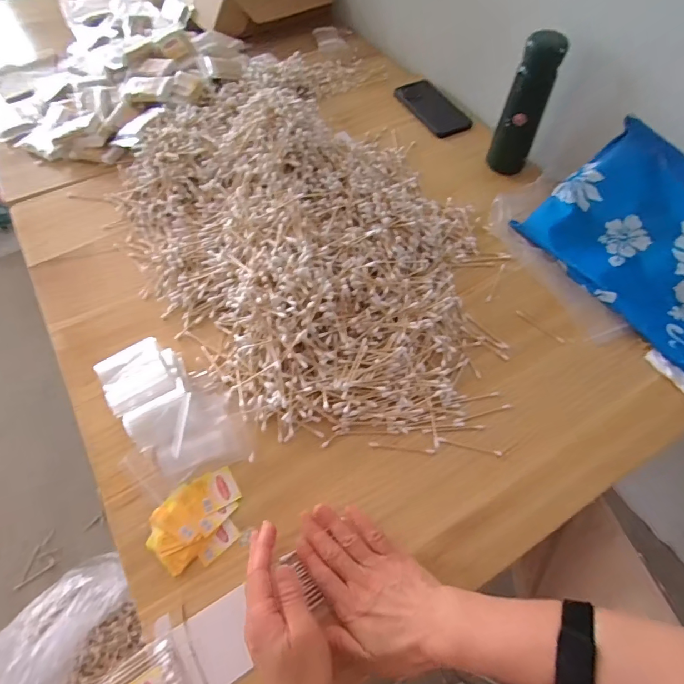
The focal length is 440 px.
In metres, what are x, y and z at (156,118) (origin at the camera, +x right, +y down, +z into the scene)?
(-0.279, -0.337, 0.657)

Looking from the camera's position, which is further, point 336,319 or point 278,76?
point 278,76

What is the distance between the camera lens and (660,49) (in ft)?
1.62

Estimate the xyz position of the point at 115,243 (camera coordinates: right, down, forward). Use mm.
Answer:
(-316, -138, 612)

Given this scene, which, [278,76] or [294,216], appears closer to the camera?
[294,216]

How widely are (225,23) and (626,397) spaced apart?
949mm

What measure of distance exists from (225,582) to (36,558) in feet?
2.15

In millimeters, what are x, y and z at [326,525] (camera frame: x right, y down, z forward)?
(-14, 173, 420)

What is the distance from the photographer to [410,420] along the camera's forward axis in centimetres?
47.8

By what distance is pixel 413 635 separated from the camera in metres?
0.34

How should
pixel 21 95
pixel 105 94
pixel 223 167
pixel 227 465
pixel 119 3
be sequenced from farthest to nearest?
pixel 119 3 → pixel 21 95 → pixel 105 94 → pixel 223 167 → pixel 227 465

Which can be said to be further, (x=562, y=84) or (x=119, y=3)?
(x=119, y=3)

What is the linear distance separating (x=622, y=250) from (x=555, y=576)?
0.39 metres

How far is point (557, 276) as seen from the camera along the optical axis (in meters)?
0.55

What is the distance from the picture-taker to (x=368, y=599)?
373mm

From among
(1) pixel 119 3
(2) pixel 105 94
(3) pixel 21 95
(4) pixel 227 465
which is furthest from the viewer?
(1) pixel 119 3

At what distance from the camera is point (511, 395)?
19.60 inches

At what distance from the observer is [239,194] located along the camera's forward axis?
0.56 meters

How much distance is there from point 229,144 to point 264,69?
23.2 centimetres

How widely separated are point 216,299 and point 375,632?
0.39 meters

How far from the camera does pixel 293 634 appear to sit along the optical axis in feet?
1.08

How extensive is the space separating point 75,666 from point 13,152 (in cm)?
79.8

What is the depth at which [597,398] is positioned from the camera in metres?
0.50
